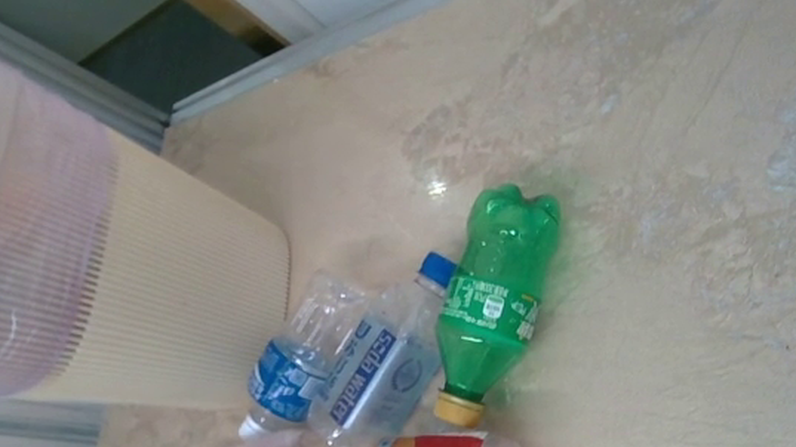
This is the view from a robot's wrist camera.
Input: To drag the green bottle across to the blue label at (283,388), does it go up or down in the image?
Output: down
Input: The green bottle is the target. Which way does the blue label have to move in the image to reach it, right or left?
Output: right
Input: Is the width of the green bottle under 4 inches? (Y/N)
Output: Y
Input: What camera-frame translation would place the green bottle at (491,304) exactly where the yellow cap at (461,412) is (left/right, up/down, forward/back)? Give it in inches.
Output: left by 0.6, down by 2.7 and forward by 0.4
